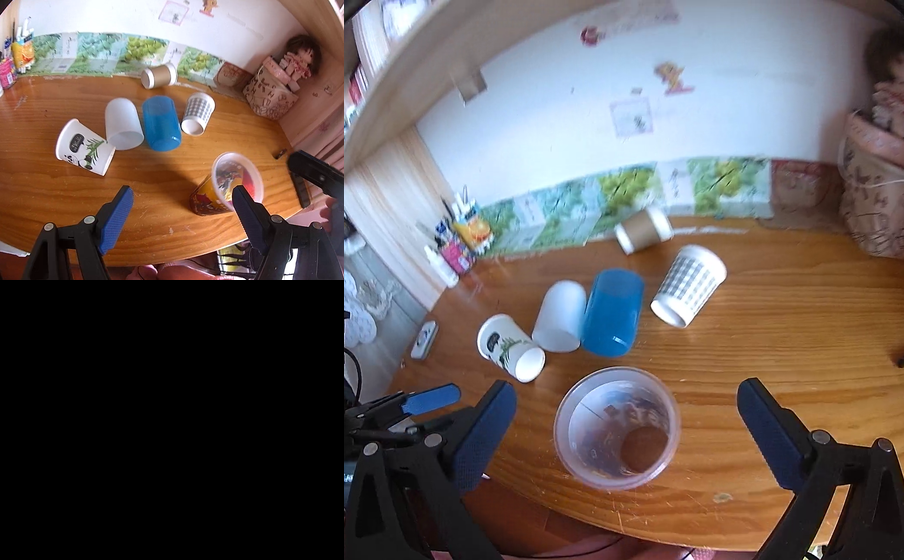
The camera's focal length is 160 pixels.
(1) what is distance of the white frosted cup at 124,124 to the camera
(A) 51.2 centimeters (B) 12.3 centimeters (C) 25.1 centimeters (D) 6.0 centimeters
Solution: C
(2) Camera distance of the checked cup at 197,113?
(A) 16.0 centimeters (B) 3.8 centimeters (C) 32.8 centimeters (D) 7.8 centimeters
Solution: C
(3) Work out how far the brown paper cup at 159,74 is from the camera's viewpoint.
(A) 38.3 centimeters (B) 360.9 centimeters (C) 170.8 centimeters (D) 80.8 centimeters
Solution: A
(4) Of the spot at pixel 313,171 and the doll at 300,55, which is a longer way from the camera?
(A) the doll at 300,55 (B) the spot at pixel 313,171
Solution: A
